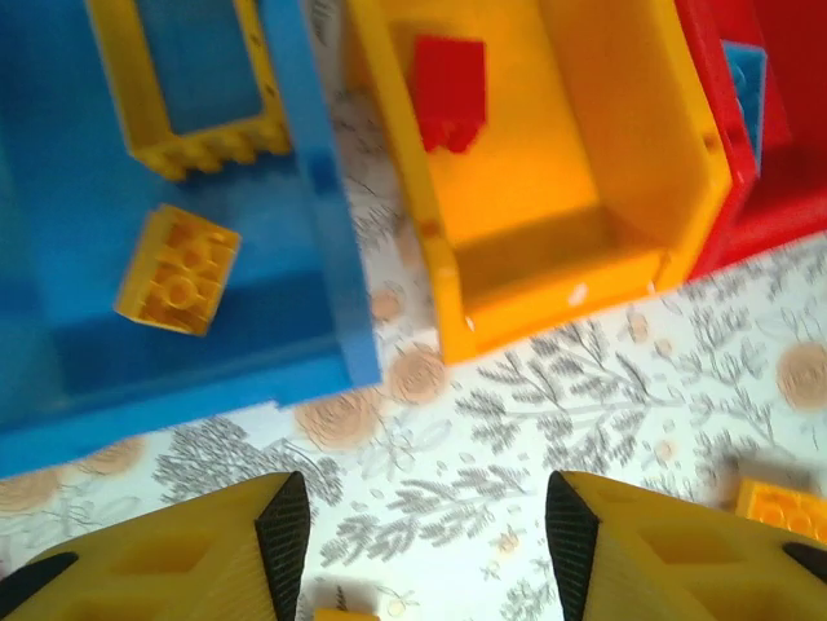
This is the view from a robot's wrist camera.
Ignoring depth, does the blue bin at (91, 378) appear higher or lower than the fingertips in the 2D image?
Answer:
The blue bin at (91, 378) is higher in the 2D image.
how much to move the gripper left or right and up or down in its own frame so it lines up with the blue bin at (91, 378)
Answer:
The gripper should go 15.0 centimetres left and 5.4 centimetres down.
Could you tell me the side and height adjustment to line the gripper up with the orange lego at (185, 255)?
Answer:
Approximately 9.9 centimetres left and 0.2 centimetres up.
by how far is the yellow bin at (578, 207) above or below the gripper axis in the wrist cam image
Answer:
Moving 0.7 centimetres up aligns it.
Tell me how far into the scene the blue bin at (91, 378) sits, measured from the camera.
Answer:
It's 22.6 centimetres away.
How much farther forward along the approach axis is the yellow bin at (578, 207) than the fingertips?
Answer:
18.7 centimetres.
